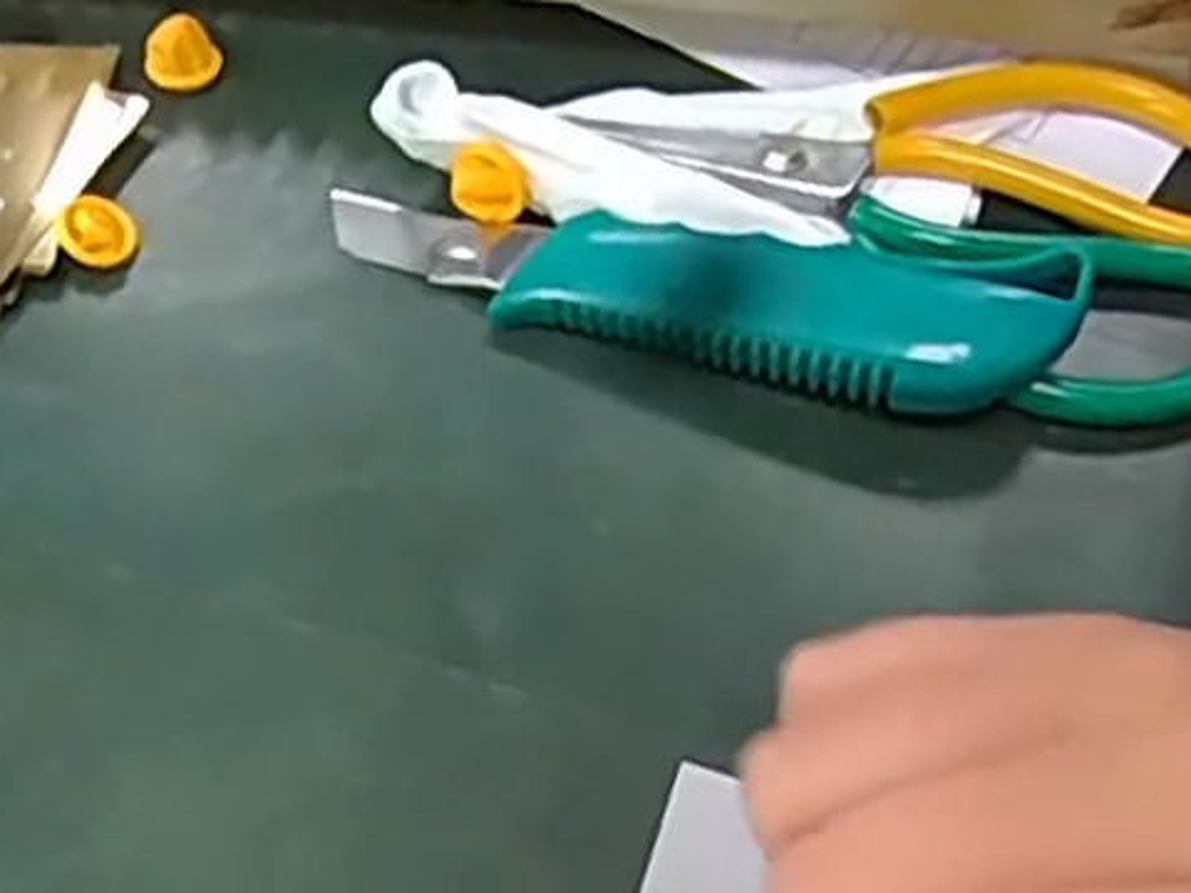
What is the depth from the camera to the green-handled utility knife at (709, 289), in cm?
38.0
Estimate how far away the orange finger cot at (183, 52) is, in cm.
44.1
